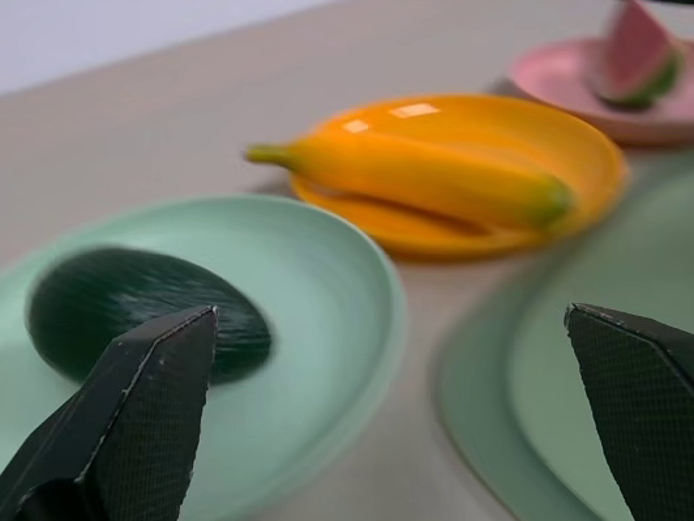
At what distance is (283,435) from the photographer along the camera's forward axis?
0.570 feet

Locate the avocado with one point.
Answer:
[145, 311]

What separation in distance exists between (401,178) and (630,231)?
12.1cm

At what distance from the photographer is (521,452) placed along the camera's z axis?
0.17m

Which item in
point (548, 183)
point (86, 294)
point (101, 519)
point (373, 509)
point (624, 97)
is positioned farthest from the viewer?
point (624, 97)

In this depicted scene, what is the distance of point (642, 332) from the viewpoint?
0.256 ft

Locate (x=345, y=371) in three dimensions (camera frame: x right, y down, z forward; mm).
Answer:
(-1, 43, 197)

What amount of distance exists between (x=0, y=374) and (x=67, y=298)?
59 mm

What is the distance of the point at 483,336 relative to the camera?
211 millimetres

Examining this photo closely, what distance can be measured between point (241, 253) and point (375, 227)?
71 millimetres

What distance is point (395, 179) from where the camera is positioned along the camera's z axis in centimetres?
27.6

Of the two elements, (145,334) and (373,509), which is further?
(373,509)

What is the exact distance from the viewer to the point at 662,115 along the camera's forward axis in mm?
371

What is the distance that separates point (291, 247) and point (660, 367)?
20.8cm

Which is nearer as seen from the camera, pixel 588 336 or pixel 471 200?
pixel 588 336

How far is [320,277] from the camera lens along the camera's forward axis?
0.24 meters

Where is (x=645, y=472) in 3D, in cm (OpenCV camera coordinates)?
(4.5, 3.2, 7.6)

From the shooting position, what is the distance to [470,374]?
0.20 meters
